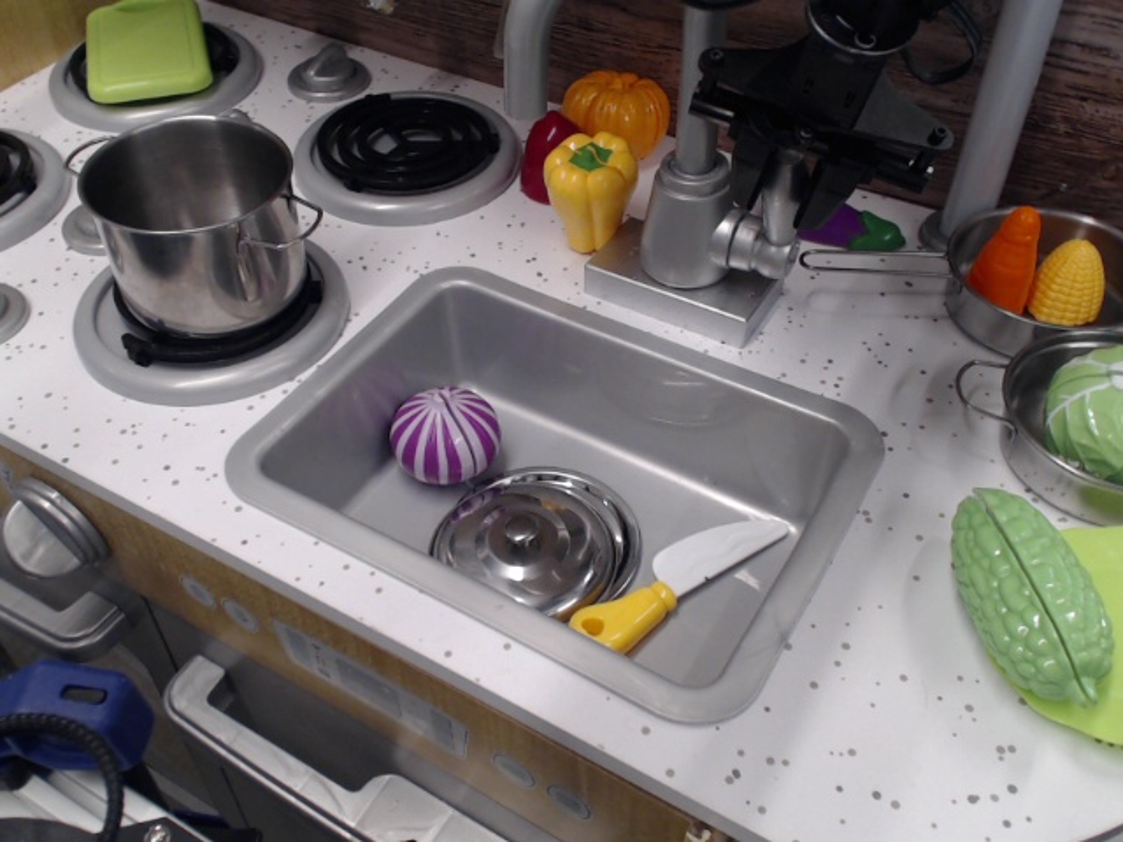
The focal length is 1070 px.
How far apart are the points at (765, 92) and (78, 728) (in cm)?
33.3
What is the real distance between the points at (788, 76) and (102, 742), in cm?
34.4
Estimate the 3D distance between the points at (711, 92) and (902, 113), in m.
0.08
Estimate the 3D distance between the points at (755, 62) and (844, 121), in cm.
4.6
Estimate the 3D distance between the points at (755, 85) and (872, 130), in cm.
5.0
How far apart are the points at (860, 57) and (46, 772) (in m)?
0.35
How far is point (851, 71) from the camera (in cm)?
39.9
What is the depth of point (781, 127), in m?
0.44
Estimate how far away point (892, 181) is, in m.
0.44
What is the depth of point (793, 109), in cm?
42.5
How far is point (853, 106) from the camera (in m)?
0.41
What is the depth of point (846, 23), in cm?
38.2
